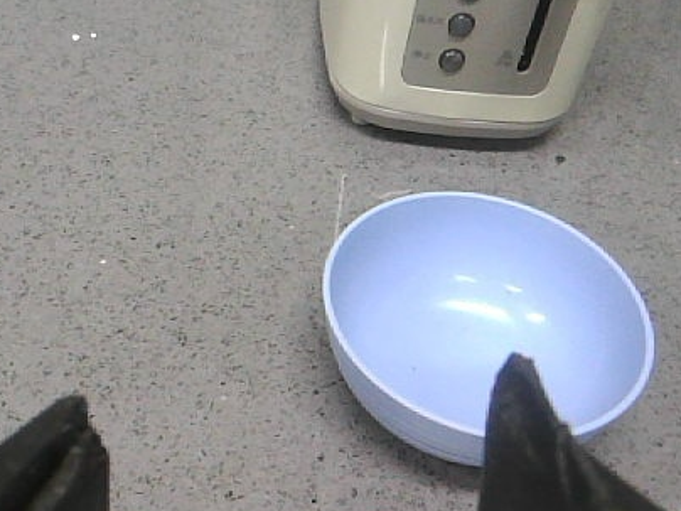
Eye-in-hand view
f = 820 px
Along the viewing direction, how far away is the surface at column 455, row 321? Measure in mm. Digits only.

390

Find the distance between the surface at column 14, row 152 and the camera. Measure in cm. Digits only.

45.2

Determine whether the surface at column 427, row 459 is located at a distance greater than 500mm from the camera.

no

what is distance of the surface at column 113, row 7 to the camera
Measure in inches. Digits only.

22.6

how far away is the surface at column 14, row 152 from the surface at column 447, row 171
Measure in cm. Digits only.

24.4

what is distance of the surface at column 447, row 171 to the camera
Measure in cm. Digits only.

48.7

